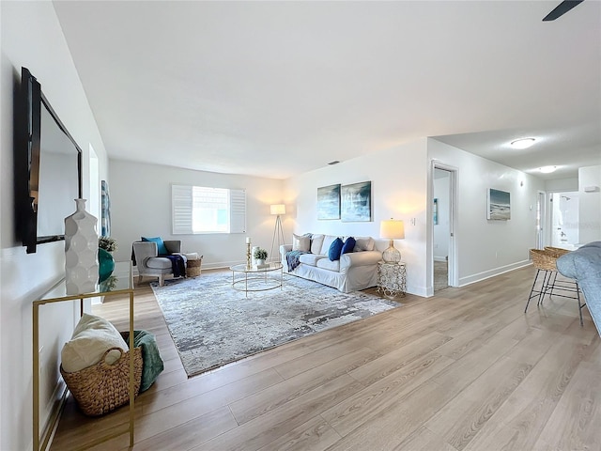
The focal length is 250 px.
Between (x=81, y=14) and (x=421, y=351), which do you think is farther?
(x=421, y=351)

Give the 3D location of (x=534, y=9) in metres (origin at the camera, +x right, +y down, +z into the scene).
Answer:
(1.40, -1.29, 1.50)

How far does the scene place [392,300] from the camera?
362cm

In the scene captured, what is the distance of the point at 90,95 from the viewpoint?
2533mm

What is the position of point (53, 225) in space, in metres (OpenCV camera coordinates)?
(-1.30, 0.00, 1.33)

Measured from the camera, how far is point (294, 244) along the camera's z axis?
565cm

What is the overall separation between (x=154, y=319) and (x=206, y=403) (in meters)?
1.73

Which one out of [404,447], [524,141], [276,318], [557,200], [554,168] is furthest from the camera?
[557,200]

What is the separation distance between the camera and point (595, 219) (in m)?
5.29

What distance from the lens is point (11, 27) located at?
40.0 inches

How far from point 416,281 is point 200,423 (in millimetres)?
3454

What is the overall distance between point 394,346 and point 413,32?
2439mm

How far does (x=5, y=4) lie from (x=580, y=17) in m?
2.96

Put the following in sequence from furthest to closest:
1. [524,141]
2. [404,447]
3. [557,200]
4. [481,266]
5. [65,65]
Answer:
[557,200] → [481,266] → [524,141] → [65,65] → [404,447]

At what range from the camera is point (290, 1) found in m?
1.45

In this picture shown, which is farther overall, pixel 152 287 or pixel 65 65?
pixel 152 287

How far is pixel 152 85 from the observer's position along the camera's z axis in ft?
7.66

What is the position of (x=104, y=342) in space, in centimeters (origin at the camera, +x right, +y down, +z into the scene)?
(-117, 70, 150)

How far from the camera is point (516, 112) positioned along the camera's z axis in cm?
288

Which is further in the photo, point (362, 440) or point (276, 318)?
point (276, 318)

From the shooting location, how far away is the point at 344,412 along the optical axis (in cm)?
146

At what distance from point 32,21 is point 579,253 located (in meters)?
3.56

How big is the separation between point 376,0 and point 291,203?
5704 mm
